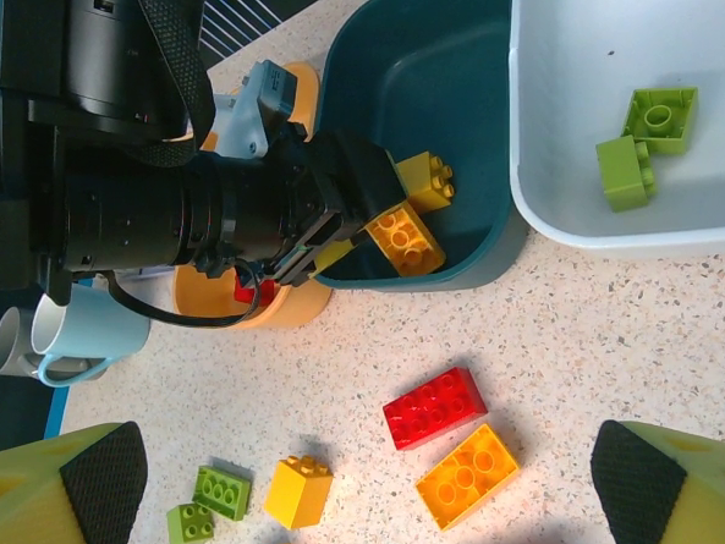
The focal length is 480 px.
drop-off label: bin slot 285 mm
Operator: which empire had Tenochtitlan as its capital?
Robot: The Aztec Empire
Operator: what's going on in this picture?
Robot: A black robot arm reaches over a speckled countertop with toy bricks scattered on it and plastic tubs around it.
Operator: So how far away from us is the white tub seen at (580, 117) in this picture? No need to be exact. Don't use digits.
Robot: thirty-two centimetres
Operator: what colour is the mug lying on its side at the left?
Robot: The mug is light blue.
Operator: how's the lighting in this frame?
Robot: Bright and clear enough
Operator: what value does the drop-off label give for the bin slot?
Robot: The label gives 285 mm.
